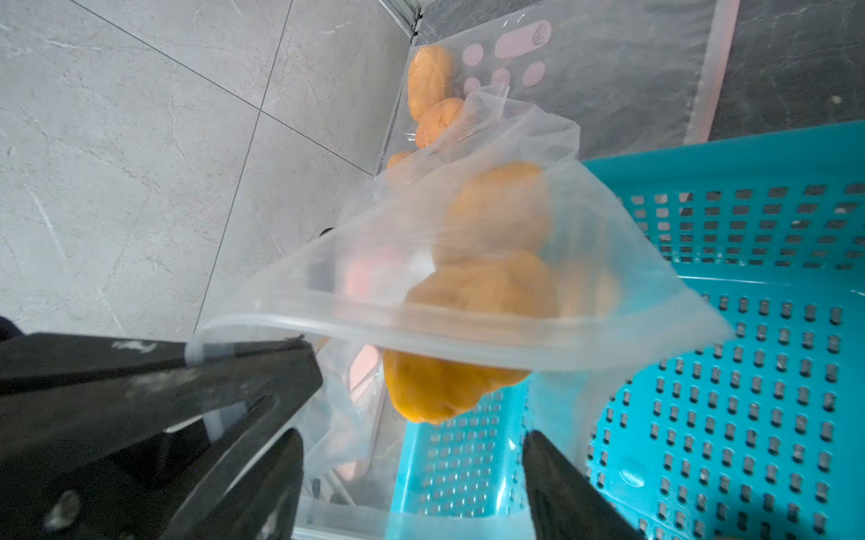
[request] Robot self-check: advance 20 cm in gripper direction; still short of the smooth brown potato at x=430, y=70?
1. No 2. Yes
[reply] 2. Yes
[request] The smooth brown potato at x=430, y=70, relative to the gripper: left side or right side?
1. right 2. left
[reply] 1. right
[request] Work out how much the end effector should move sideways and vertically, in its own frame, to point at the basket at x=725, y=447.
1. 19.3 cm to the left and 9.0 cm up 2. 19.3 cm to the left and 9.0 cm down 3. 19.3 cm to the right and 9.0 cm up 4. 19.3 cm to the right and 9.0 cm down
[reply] 4. 19.3 cm to the right and 9.0 cm down
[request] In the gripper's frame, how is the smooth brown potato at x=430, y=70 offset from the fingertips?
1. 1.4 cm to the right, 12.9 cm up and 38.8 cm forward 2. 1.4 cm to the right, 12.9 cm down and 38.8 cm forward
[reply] 1. 1.4 cm to the right, 12.9 cm up and 38.8 cm forward
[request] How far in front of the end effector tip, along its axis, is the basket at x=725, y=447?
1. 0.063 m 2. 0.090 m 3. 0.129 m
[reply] 1. 0.063 m
